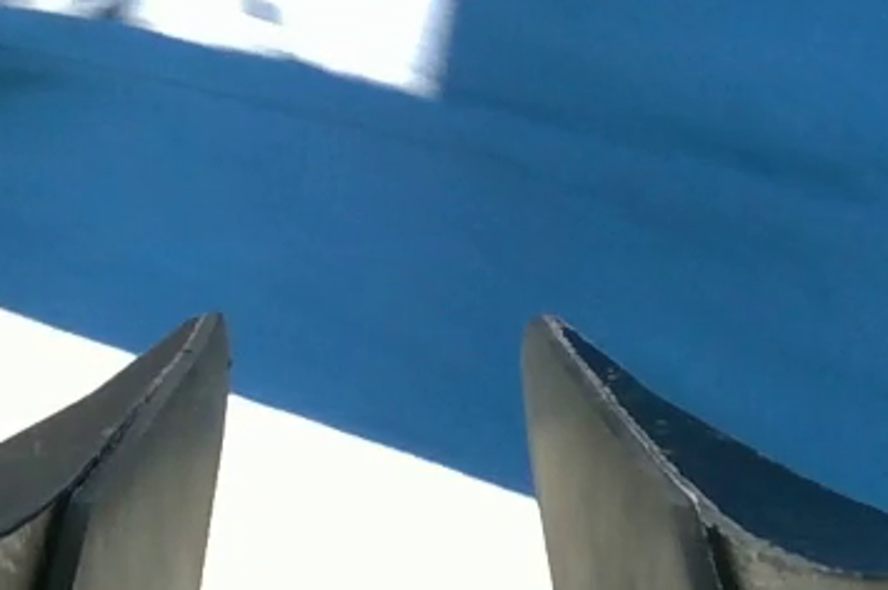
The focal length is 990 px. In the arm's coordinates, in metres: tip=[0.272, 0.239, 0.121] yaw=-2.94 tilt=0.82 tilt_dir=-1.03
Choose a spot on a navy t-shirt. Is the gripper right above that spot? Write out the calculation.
Navy t-shirt: at (799, 113)
Where the gripper would land: (520, 241)
Gap right in the image ≈ 0.064 m
Gap up in the image ≈ 0.033 m
Image right, in the arm's axes = (cos(yaw), sin(yaw)) = (cos(-2.94), sin(-2.94)) = (-0.980, -0.200)
Image up, in the arm's axes = (-sin(yaw), cos(yaw)) = (0.200, -0.980)
Move = gap right * image right + gap up * image up = 0.064 * (-0.980, -0.200) + 0.033 * (0.200, -0.980) = (-0.056, -0.045) m
Target = tip + move = (0.272, 0.239) + (-0.056, -0.045) = (0.216, 0.194) m
Length of the move = sqrt((-0.056)^2 + (-0.045)^2) = 0.072 m
Lined up (within 0.02 m)? 0.072 >= 0.02, so no
